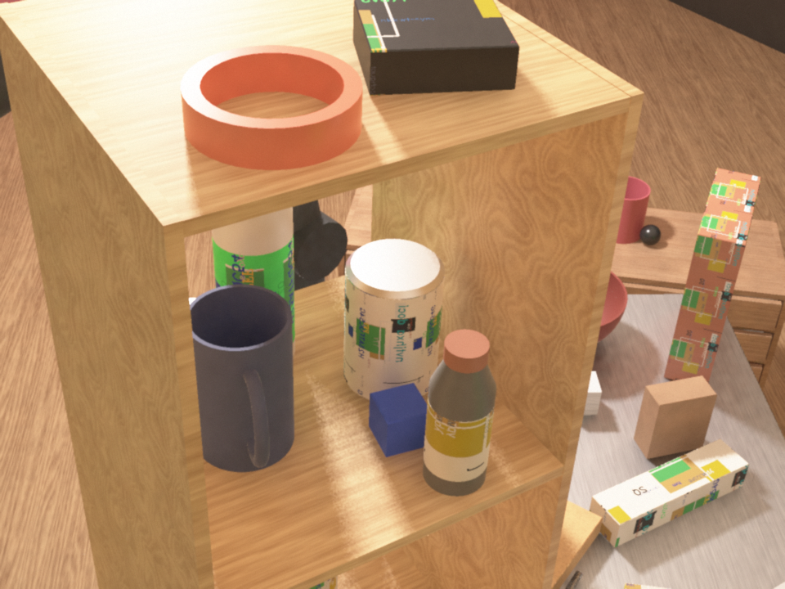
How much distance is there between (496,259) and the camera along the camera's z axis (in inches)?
33.12

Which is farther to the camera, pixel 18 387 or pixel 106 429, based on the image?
pixel 18 387

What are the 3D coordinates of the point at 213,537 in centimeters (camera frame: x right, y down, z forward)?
(-12.2, 16.5, 77.7)

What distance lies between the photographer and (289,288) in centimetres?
88.1

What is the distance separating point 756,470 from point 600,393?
0.191 meters

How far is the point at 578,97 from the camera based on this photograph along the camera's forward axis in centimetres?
65.8

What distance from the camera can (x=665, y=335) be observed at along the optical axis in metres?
1.469

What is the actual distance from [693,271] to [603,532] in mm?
319

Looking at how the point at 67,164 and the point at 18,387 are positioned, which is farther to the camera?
the point at 18,387

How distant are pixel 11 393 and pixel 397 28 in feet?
6.775

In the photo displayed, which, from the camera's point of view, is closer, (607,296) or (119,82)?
(119,82)

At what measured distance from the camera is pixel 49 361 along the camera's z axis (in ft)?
8.524

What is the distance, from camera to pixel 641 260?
228.0cm

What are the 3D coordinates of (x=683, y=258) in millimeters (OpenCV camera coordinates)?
(580, -71, 2290)

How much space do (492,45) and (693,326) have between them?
2.568 feet

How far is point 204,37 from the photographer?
2.307ft

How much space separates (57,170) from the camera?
2.302 ft

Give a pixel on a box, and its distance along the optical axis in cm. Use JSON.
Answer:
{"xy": [675, 416], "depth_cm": 125.9}
